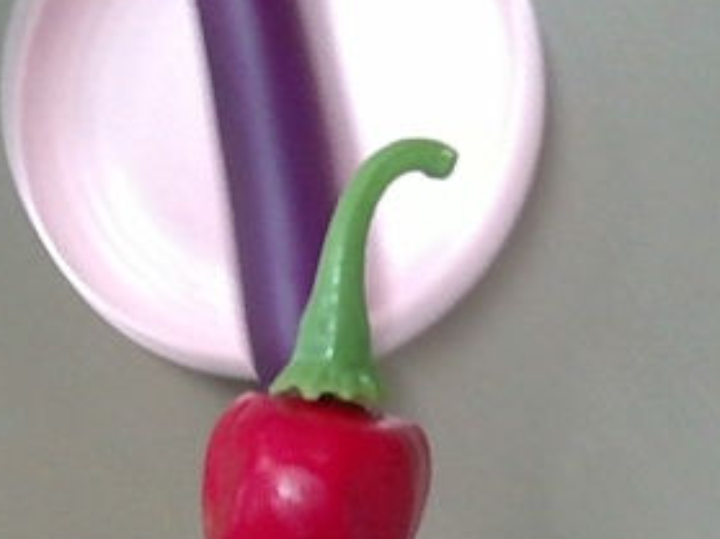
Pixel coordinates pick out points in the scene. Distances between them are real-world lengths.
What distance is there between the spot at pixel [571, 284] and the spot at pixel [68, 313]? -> The distance is about 7.8 inches.
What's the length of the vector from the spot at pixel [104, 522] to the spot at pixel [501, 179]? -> Around 8.1 inches.
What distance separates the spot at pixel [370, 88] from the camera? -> About 14.2 inches from the camera.
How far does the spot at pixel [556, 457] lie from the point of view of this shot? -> Its depth is about 13.8 inches.
